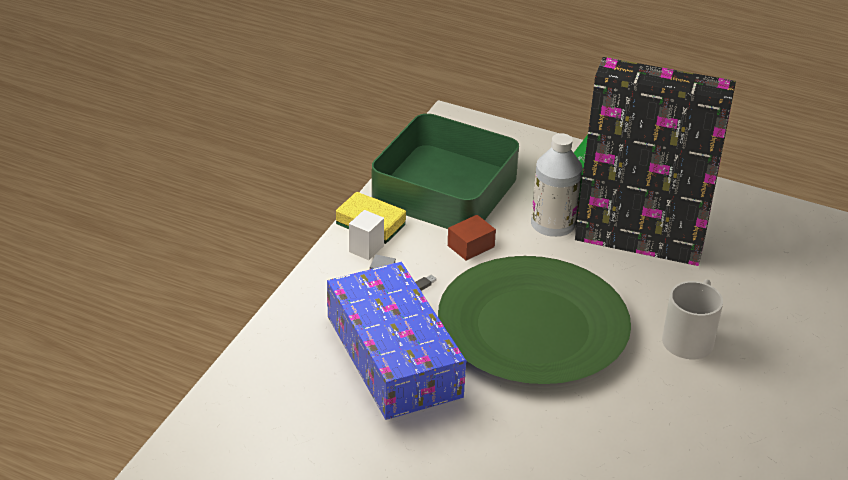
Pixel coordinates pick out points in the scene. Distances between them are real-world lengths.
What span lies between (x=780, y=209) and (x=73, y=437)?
1448mm

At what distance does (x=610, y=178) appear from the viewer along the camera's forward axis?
201.2 cm

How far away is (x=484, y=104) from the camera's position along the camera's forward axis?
12.331ft

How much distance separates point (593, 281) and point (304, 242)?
4.507 feet

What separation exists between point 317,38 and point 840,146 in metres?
1.483

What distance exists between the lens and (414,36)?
4.033 metres

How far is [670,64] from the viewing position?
3953 millimetres

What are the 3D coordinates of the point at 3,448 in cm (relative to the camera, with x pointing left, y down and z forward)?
(82.4, 40.9, 272.7)

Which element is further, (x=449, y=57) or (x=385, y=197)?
(x=449, y=57)

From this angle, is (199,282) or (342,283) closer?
(342,283)

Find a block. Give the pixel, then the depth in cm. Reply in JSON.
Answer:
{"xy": [366, 235], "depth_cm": 202.0}

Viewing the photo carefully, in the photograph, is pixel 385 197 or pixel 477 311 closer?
pixel 477 311

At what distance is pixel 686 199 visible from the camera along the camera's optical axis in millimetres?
1995

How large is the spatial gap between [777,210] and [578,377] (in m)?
0.537

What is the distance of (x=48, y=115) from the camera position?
3.652 metres

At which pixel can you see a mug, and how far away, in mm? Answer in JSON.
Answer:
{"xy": [692, 319], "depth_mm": 1856}

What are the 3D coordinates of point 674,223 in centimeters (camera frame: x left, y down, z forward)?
(-36.5, -2.4, 202.6)

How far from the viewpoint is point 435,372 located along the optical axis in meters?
1.776

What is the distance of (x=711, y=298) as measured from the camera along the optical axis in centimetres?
190.5
